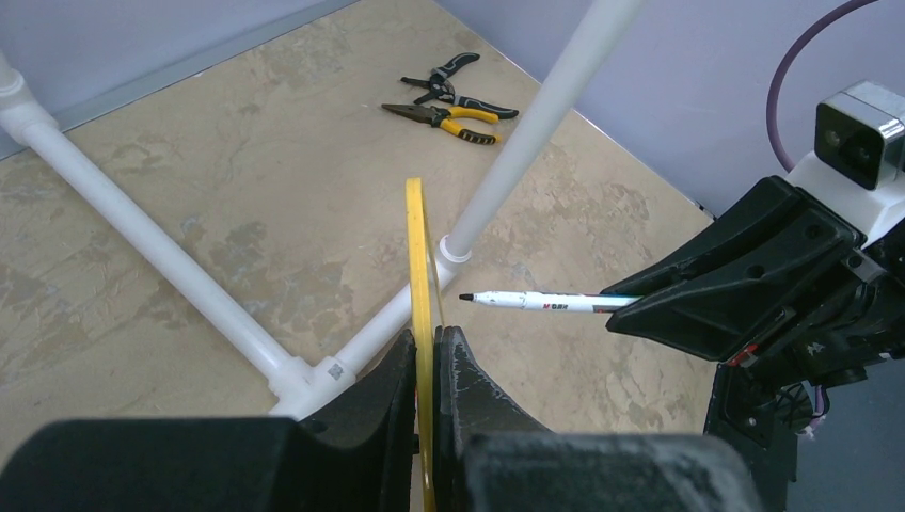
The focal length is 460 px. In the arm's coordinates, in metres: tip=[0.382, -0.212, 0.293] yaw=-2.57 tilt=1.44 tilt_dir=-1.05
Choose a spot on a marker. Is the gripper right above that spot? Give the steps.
Marker: pixel (536, 301)
Going straight down, the gripper lands at: (335, 470)
Error right in the picture ≈ 0.071 m
Error up in the picture ≈ 0.053 m
Picture right, in the arm's axes = (cos(yaw), sin(yaw)) = (cos(-2.57), sin(-2.57)) = (-0.841, -0.541)
Picture up, in the arm's axes = (-sin(yaw), cos(yaw)) = (0.541, -0.841)
Move = error right · picture right + error up · picture up = 0.071 · (-0.841, -0.541) + 0.053 · (0.541, -0.841) = (-0.031, -0.083) m
Goal = tip + move = (0.382, -0.212) + (-0.031, -0.083) = (0.351, -0.295) m
Length of the move = √((-0.031)² + (-0.083)²) = 0.089 m
Lined up (within 0.02 m)? 0.089 ≥ 0.02, so no
